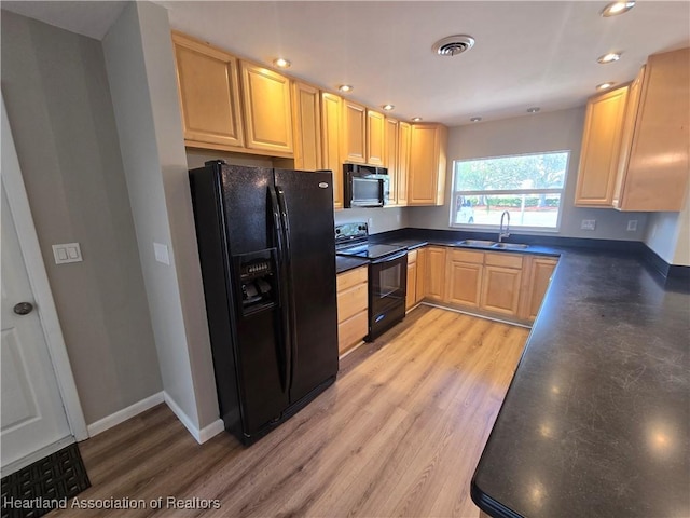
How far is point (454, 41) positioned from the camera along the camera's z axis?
167 centimetres

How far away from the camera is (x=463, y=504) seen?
140 cm

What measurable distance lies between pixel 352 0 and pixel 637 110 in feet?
7.27

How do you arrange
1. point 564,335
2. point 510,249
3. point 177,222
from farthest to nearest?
point 510,249 → point 177,222 → point 564,335

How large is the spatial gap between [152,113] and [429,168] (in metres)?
3.05

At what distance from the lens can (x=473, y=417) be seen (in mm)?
1958

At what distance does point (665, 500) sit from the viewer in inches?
21.2

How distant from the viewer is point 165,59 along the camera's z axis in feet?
4.71

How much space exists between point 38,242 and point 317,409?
1.94m

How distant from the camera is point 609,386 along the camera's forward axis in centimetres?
88

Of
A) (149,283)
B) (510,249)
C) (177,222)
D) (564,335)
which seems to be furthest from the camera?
(510,249)

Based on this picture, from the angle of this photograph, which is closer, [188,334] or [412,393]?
[188,334]

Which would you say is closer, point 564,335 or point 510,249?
point 564,335

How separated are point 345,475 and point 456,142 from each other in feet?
12.4

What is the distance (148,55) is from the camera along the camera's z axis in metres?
1.38

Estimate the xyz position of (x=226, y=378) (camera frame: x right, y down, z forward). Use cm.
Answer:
(-72, 72, 175)

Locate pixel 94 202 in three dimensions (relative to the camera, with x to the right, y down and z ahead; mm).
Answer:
(-1496, -338, 1720)

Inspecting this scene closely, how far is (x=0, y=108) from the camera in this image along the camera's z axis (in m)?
1.39

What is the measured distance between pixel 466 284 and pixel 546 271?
81cm

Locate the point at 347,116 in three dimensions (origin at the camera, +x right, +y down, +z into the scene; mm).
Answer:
(25, -1327, 2678)

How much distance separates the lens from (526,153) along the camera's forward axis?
11.0ft

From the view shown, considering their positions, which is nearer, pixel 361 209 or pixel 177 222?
pixel 177 222

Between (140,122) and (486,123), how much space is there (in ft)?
11.8
